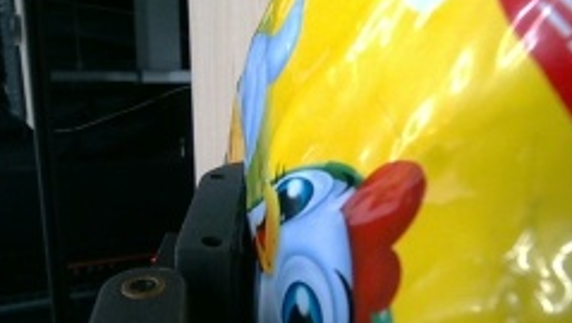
By my estimate, point (149, 194) is six feet from the camera.
Of point (39, 104) and point (211, 240), the camera is farther from point (39, 104).
Point (15, 288) appears at a camera distance of six feet.
Measured point to point, point (357, 194) and point (149, 194) are six feet apart.
Point (3, 89) is farther from the camera than point (357, 194) by five feet.
Point (39, 104) and point (3, 89) sit about two feet from each other.
